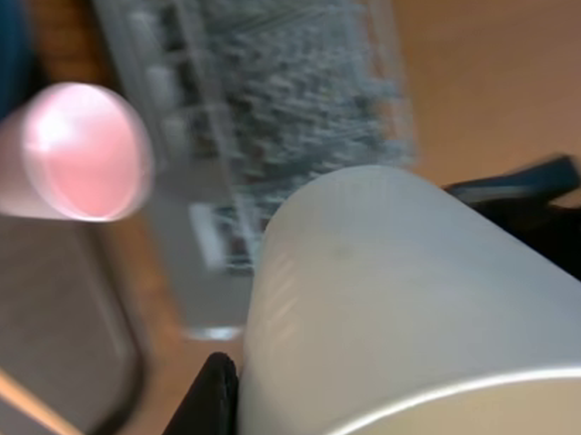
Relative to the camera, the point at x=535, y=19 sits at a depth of 737 mm.
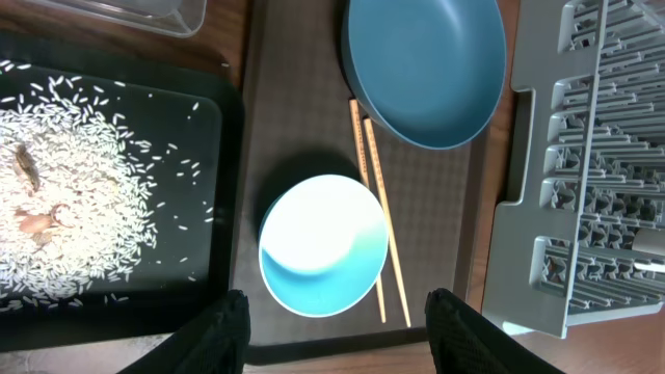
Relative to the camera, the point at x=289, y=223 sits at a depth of 311 mm.
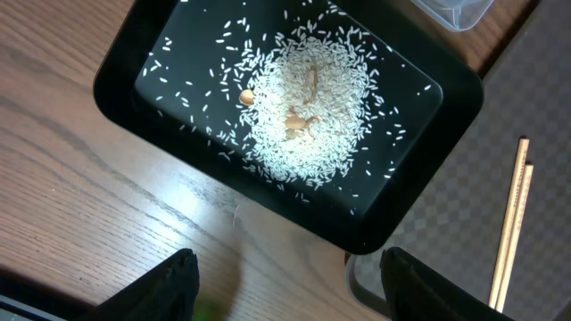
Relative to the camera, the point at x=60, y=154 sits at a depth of 257 mm.
